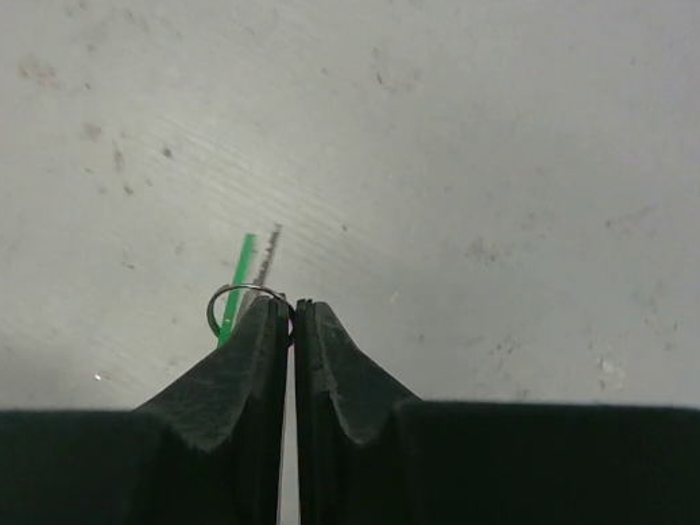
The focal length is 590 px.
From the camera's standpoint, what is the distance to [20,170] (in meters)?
0.234

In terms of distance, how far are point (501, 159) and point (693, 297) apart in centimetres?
10.1

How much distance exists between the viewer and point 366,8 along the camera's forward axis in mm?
254

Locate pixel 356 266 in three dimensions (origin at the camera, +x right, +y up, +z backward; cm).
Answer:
(0.2, -0.2, -24.7)

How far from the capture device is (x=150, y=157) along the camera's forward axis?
0.787 ft

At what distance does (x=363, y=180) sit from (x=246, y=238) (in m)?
0.055

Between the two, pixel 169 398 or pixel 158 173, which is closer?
pixel 169 398

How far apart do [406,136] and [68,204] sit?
146 mm

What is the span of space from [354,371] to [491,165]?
182mm

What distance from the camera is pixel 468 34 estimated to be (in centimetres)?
25.8

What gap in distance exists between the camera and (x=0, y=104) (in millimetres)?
234

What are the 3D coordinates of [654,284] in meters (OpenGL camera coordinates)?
(0.130, -0.009, -0.260)

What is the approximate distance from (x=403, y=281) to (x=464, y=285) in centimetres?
2.6

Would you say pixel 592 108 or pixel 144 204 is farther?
pixel 592 108

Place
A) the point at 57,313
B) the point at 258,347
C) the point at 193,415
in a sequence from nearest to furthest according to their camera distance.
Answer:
the point at 193,415
the point at 258,347
the point at 57,313

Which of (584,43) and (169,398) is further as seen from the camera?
(584,43)

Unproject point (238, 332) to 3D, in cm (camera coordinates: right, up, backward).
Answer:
(-2.2, -1.4, -11.4)

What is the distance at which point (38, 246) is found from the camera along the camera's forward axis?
233mm

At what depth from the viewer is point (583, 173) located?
260 mm

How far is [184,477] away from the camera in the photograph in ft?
0.141

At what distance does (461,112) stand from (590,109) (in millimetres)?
57

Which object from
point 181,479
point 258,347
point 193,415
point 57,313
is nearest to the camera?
point 181,479

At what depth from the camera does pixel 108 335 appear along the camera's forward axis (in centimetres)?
23.5
